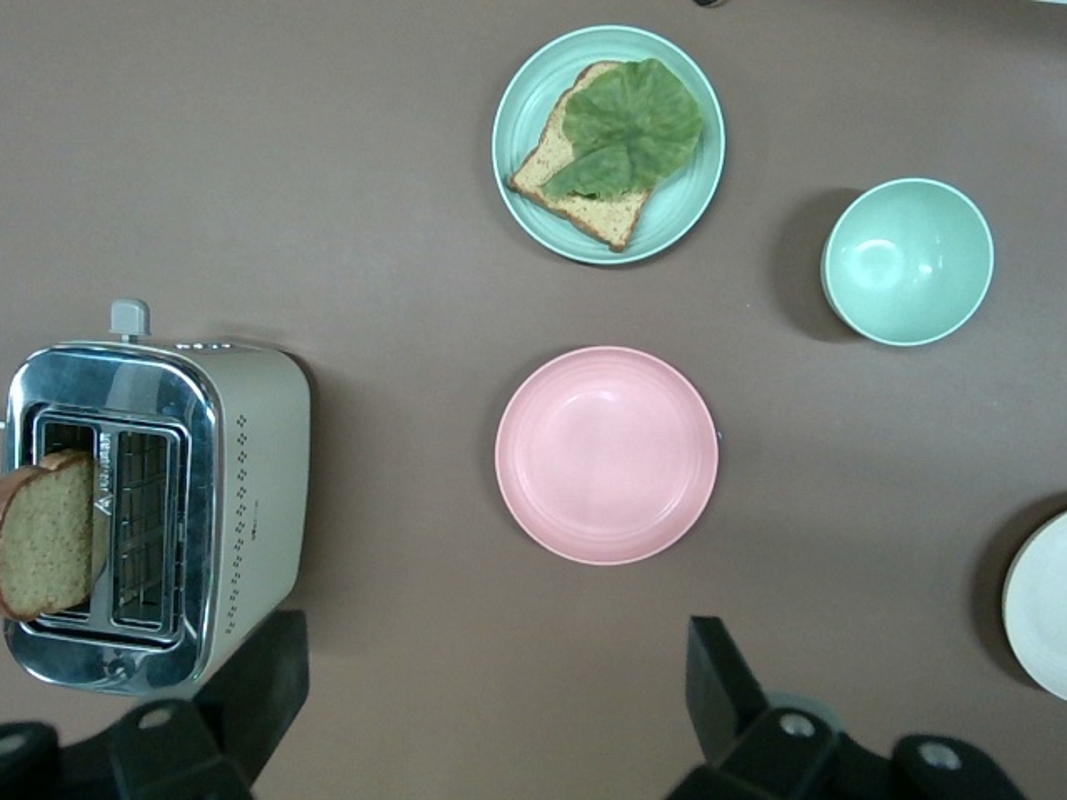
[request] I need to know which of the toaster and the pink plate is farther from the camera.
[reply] The farther one is the pink plate.
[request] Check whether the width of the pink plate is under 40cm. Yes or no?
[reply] Yes.
